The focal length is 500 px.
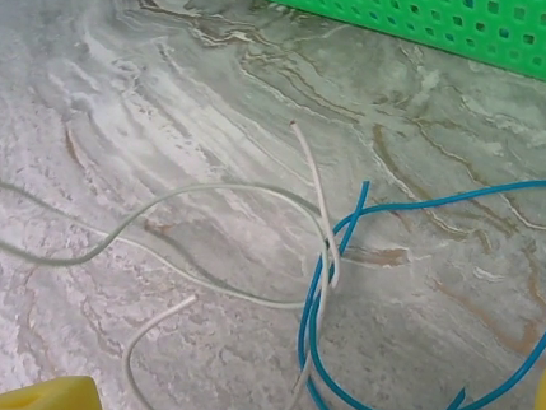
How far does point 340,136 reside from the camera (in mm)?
182

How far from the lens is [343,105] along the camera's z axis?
0.615 ft

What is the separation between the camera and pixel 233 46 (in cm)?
21.5

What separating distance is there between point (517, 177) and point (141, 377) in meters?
0.140

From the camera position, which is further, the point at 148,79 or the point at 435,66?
the point at 148,79

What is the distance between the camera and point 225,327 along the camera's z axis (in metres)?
0.165

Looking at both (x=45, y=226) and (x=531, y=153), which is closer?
(x=531, y=153)

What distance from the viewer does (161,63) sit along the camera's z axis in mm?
223

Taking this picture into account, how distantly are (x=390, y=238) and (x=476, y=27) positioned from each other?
0.234ft

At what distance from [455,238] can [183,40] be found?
0.147 metres

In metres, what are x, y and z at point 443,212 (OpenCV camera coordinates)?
(0.056, 0.002, 0.160)

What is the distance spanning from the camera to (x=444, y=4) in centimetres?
14.4

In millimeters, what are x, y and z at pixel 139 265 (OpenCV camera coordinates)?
(-48, 22, 185)

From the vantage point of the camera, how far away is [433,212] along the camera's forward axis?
0.527 feet

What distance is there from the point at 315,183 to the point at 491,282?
0.068 metres

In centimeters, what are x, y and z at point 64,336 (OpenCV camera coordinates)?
(-7.4, 4.7, 18.2)

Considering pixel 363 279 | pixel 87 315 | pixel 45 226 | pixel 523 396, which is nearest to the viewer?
pixel 523 396

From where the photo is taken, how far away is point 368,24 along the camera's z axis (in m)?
0.186

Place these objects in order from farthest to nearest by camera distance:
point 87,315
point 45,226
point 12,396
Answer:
point 45,226 → point 87,315 → point 12,396

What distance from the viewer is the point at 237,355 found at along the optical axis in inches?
6.31

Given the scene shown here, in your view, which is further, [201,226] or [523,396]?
[201,226]

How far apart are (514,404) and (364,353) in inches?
1.73

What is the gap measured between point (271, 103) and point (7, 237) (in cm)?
11.9
